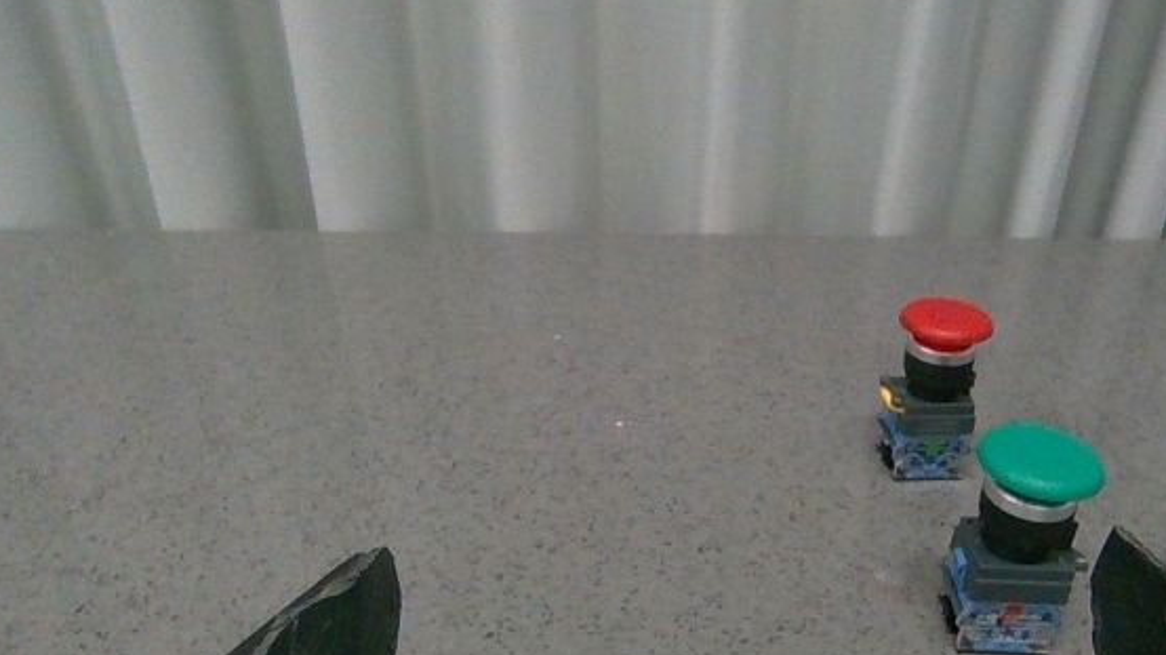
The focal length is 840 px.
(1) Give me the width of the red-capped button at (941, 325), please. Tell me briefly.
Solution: Around 3.6 centimetres, I'd say.
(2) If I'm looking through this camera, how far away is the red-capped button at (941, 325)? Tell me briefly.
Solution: Somewhere near 34.5 centimetres.
